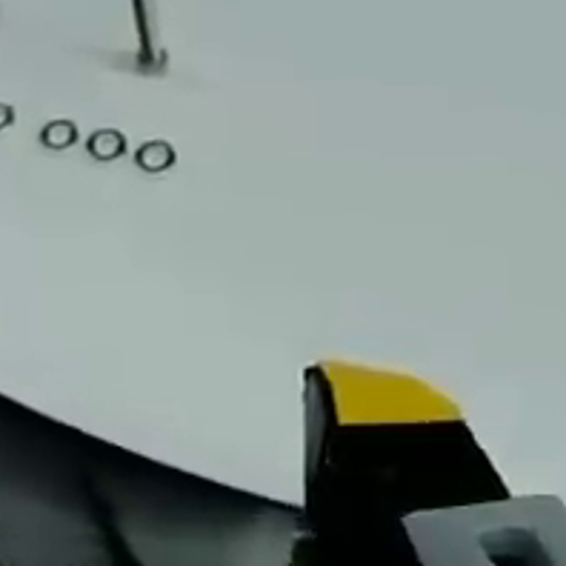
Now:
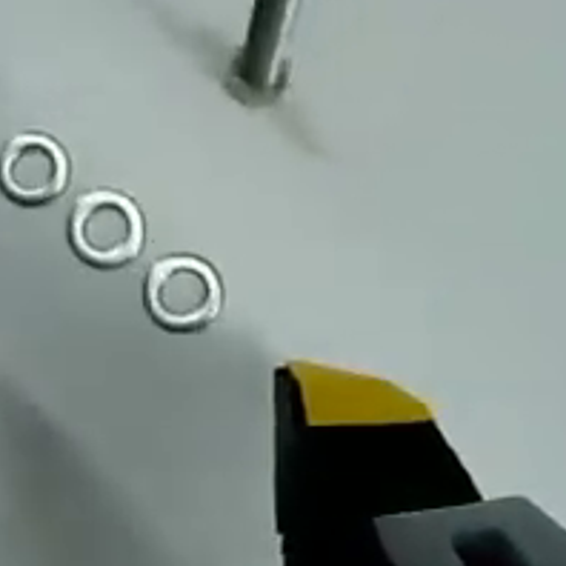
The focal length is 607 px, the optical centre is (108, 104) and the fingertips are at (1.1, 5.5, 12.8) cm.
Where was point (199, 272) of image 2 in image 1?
[153, 146]
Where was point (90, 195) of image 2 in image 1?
[89, 132]
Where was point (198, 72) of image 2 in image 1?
[120, 70]
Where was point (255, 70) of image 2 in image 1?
[149, 54]
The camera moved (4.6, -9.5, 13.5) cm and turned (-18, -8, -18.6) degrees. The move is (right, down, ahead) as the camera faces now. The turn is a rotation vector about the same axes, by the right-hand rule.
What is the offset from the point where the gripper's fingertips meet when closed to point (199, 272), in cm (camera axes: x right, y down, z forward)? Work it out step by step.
In image 1: (153, 146)
Lens distortion: small
Without the rotation = (153, 146) rotated by (18, 8, 18.6) degrees = (256, -18)
Disparity in y = -18 - 272 = -290 px
Pixels from centre = -18 - 104 = -122 px
Depth = (focal length × move down - pixels from centre × move ahead) / disparity = (607 × (-9.5) - (-122) × 13.5) / (-290) = (-5766.5 - (-1647)) / (-290) = -4119.5 / (-290) = 14.2 cm
Right of the camera ≈ 2.2 cm
Down from the camera ≈ 4.1 cm
Offset = (right, down, depth) - fingertips = (2.2, 4.1, 14.2) - (1.1, 5.5, 12.8) = (1.1, -1.4, 1.4) cm
Is that point where the fingertips would close? maybe
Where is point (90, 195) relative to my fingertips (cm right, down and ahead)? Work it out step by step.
In image 1: (89, 132)
Lens distortion: small
Without the rotation = (89, 132) rotated by (18, 8, 18.6) degrees = (198, -54)
Disparity in y = -54 - 195 = -249 px
Pixels from centre = -54 - 104 = -158 px
Depth = (focal length × move down - pixels from centre × move ahead) / disparity = (607 × (-9.5) - (-158) × 13.5) / (-249) = (-5766.5 - (-2133)) / (-249) = -3633.5 / (-249) = 14.6 cm
Right of the camera = (x - centre x) × depth / focal length = (90 - 108) × 14.6 / 607 = -0.4 cm
Down from the camera = (y - centre y) × depth / focal length = (195 - 104) × 14.6 / 607 = 2.2 cm
Offset = (right, down, depth) - fingertips = (-0.4, 2.2, 14.6) - (1.1, 5.5, 12.8) = (-1.5, -3.3, 1.8) cm
Is that point where the fingertips would close? no
